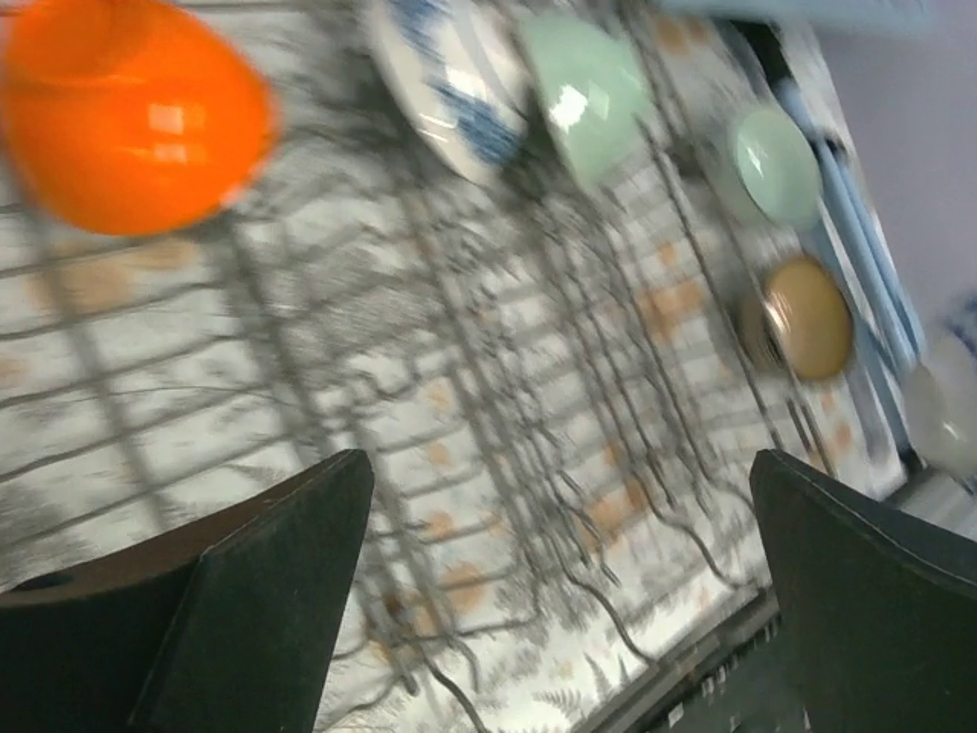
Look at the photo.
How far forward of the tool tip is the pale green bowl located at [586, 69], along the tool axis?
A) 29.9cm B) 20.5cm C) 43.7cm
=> A)
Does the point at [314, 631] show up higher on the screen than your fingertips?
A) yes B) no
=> B)
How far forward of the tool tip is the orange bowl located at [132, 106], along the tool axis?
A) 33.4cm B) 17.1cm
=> B)
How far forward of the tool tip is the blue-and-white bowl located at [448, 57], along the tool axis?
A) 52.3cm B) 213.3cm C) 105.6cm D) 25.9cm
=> D)
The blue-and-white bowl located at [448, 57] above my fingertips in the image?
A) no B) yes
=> B)
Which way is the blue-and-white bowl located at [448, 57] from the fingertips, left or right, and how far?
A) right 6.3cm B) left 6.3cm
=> B)
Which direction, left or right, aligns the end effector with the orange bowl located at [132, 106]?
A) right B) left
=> B)
